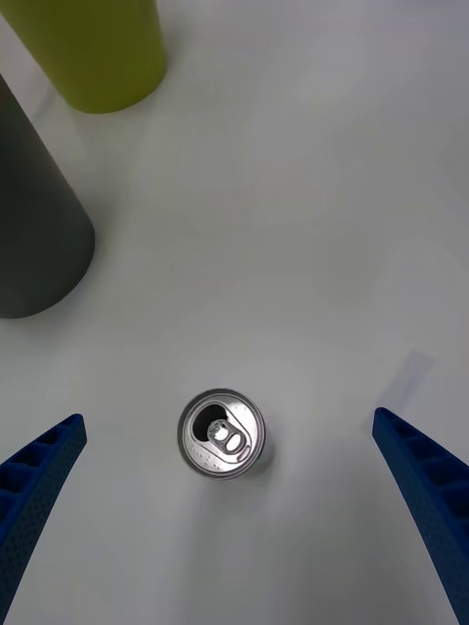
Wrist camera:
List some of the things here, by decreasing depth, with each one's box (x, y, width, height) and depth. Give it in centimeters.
- yellow-green cup: [0, 0, 166, 113]; 44.0 cm
- dark gray cylinder: [0, 76, 95, 242]; 34.8 cm
- silver soda can: [178, 389, 88, 90]; 22.6 cm

